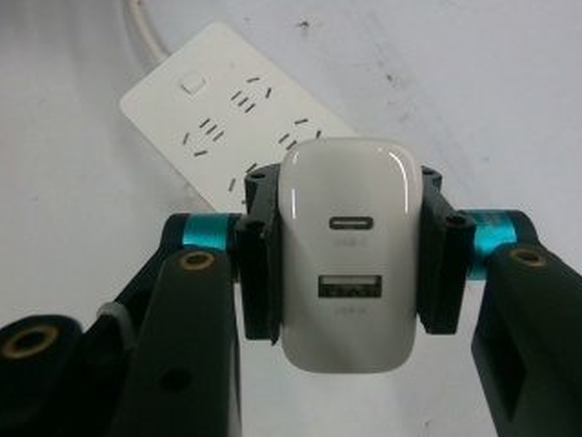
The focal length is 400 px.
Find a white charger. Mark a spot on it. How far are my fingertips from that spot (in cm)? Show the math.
Where the fingertips would meet: at (338, 241), depth ≈ 11.2 cm
White charger: at (351, 177), depth ≈ 9.3 cm
Ahead = object depth - fingertip depth = 9.3 - 11.2 = -1.9 cm
Right of the fingertips ≈ 0.2 cm
Down from the fingertips ≈ -1.6 cm
Straight-line distance = sqrt(ahead^2 + right^2 + down^2) = sqrt((-1.9)^2 + 0.2^2 + (-1.6)^2) = 2.5 cm
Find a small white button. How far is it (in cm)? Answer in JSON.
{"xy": [193, 82], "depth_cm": 24.0}
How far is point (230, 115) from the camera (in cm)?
23.3
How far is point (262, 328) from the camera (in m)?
0.09
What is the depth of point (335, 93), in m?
0.27
